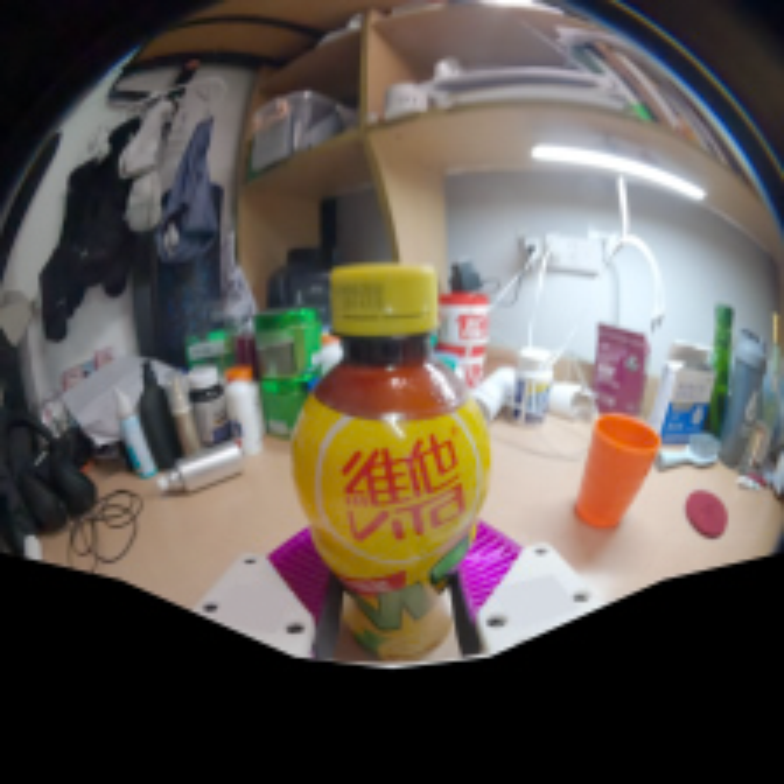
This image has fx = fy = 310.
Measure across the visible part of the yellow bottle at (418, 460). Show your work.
True size ≈ 4.7 cm
Edge pixels: (292, 460), (488, 460)
Size in the image = 488 - 292 = 196 px
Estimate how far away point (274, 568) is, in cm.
8.5
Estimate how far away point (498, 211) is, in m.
0.585
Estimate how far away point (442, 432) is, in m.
0.064
